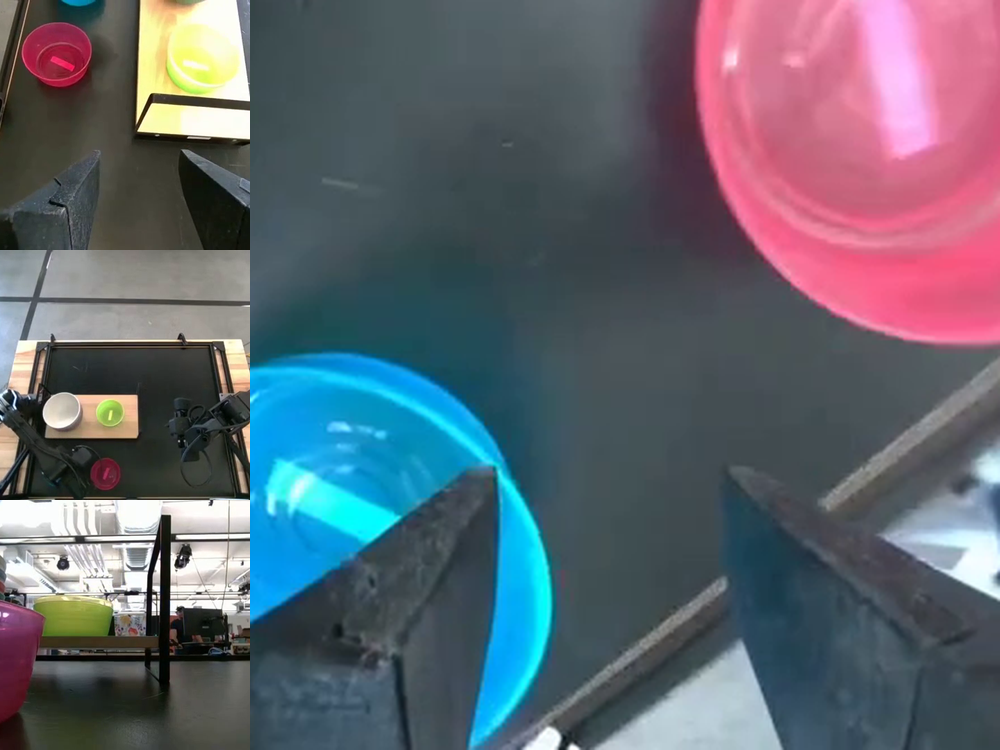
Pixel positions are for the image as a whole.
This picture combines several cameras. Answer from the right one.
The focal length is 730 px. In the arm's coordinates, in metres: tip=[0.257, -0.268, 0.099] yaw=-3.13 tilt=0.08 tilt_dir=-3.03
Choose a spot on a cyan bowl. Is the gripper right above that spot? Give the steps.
Cyan bowl: pixel (268, 518)
Going straight down, the gripper lands at: (553, 320)
Gap right in the image ≈ -0.087 m
Gap up in the image ≈ -0.061 m
Image right, in the arm's axes = (cos(yaw), sin(yaw)) = (cos(-3.13), sin(-3.13)) = (-1.000, -0.012)
Image up, in the arm's axes = (-sin(yaw), cos(yaw)) = (0.012, -1.000)
Move = gap right × image right + gap up × image up = -0.087 × (-1.000, -0.012) + (-0.061) × (0.012, -1.000) = (0.086, 0.062) m
New position = tip + move = (0.257, -0.268) + (0.086, 0.062) = (0.343, -0.206) m
Distance to move = √(0.086² + 0.062²) = 0.106 m
Lined up (within 0.02 m)? 0.106 ≥ 0.02, so no
